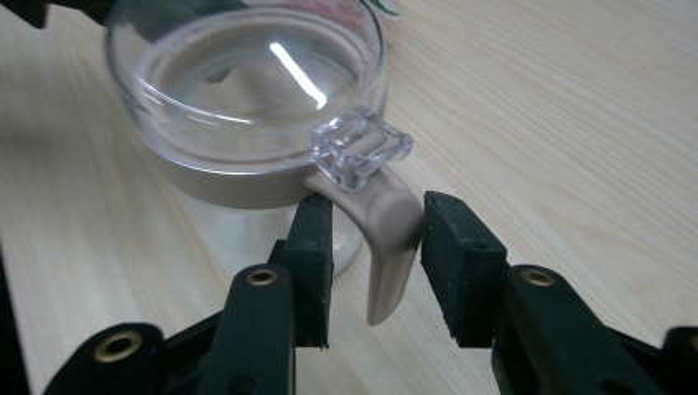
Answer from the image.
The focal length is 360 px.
So how far away from us is the tan latch lever at column 387, row 239 in this picture? Roughly is fine.

87 mm

So how far away from us is the point at column 73, row 226 in this picture? Roughly is fine.

182 mm

So how far away from us is the point at column 313, row 334 in this picture? Roughly is fine.

74 mm

So how far away from us is the point at column 99, row 148 in this picture? Roughly is fine.

212 mm

So how far away from us is the point at column 631, row 191 in this picture? Roughly is fine.

211 mm

So how far away from us is the point at column 603, row 168 in this picture? Roughly is fine.

220 mm

Estimate the true distance between the point at column 516, row 346 and the tan latch lever at column 387, row 239. Roughly is fine.

35 mm

